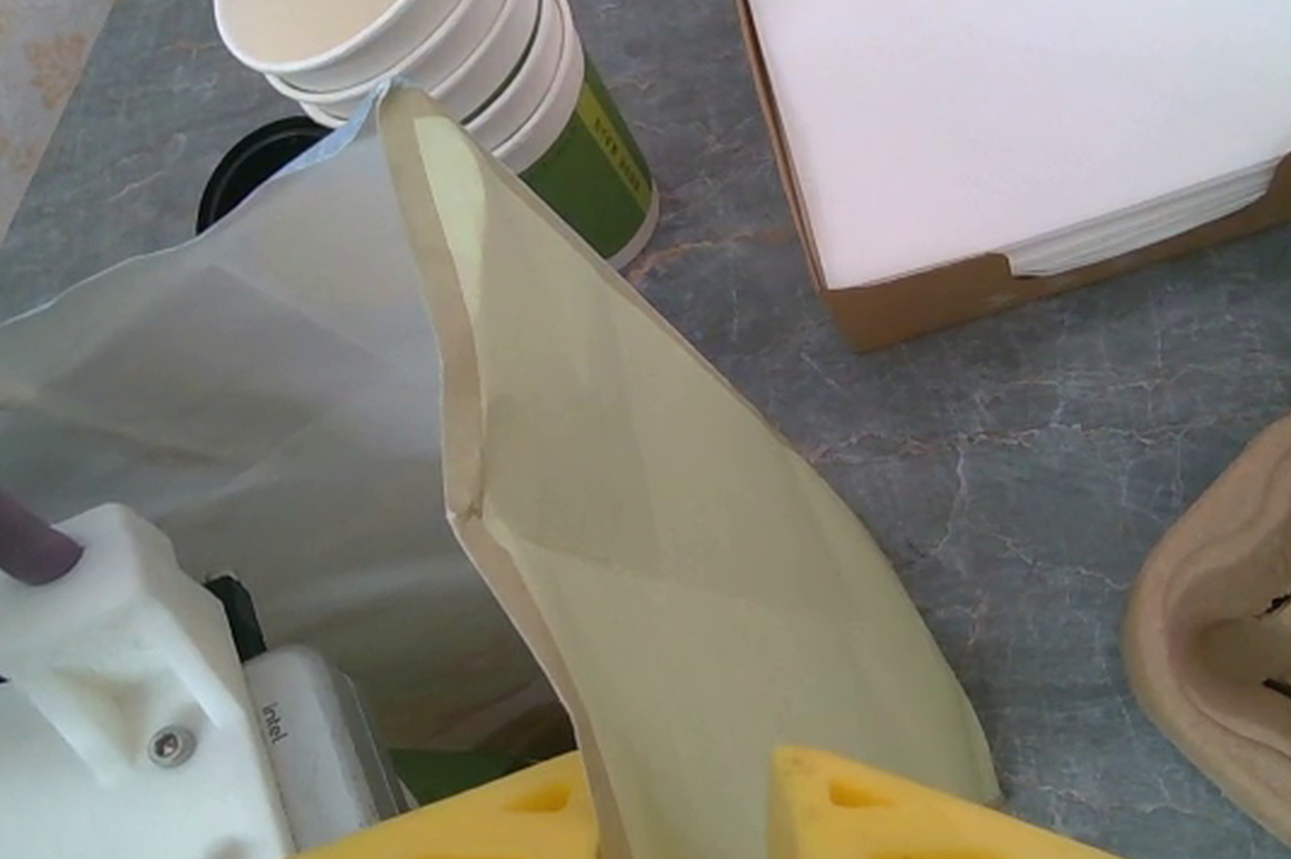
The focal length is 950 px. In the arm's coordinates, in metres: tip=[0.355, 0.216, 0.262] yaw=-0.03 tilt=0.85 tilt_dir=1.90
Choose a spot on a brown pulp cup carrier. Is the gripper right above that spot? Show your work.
Brown pulp cup carrier: at (1289, 621)
Where the gripper would land: (698, 788)
Error right in the picture ~ 0.092 m
Error up in the picture ~ 0.037 m
Picture right, in the arm's axes = (cos(yaw), sin(yaw)) = (cos(-0.03), sin(-0.03)) = (1.000, -0.030)
Picture up, in the arm's axes = (-sin(yaw), cos(yaw)) = (0.030, 1.000)
Move = error right * picture right + error up * picture up = 0.092 * (1.000, -0.030) + 0.037 * (0.030, 1.000) = (0.093, 0.034) m
Target = tip + move = (0.355, 0.216) + (0.093, 0.034) = (0.448, 0.250) m
Length of the move = sqrt(0.093**2 + 0.034**2) = 0.099 m
Lined up (within 0.02 m)? 0.099 >= 0.02, so no
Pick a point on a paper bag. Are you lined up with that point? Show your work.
Paper bag: at (715, 616)
Where the gripper would land: (698, 788)
Error right in the picture ~ -0.006 m
Error up in the picture ~ 0.020 m
Picture right, in the arm's axes = (cos(yaw), sin(yaw)) = (cos(-0.03), sin(-0.03)) = (1.000, -0.030)
Picture up, in the arm's axes = (-sin(yaw), cos(yaw)) = (0.030, 1.000)
Move = error right * picture right + error up * picture up = -0.006 * (1.000, -0.030) + 0.020 * (0.030, 1.000) = (-0.005, 0.020) m
Target = tip + move = (0.355, 0.216) + (-0.005, 0.020) = (0.350, 0.236) m
Length of the move = sqrt((-0.005)**2 + 0.020**2) = 0.021 m
Lined up (within 0.02 m)? 0.021 >= 0.02, so no
